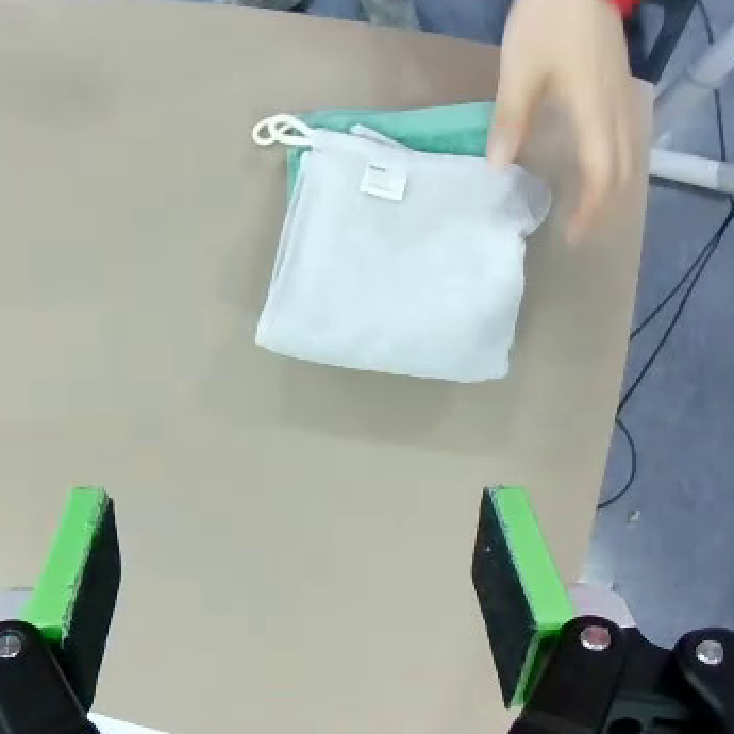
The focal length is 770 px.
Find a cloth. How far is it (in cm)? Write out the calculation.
Pixel: (396, 279)
Edge pixels: (286, 213), (523, 255)
Apparent span = √((523 − 286)² + (255 − 213)²) = 241 px
True span ≈ 16.8 cm
Depth = focal length × true span ÷ apparent span = 770 × 16.8 ÷ 241 = 53.7 cm
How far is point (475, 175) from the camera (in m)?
0.519
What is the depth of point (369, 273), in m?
0.518
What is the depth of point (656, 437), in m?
1.382
